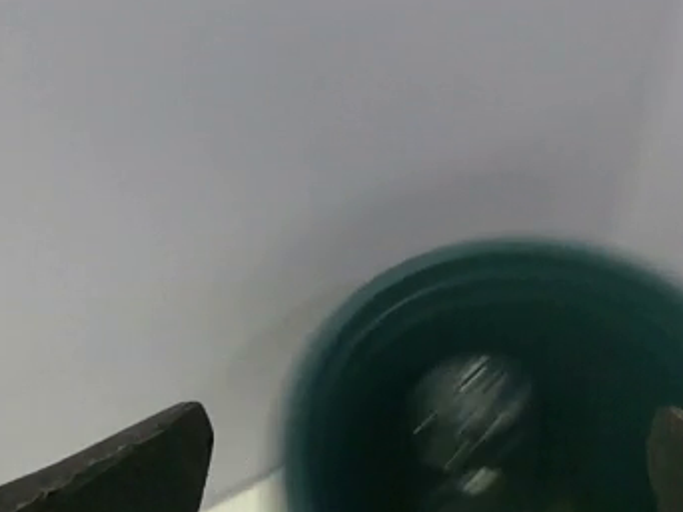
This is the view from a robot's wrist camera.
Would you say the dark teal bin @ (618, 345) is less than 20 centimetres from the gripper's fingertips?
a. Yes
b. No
b
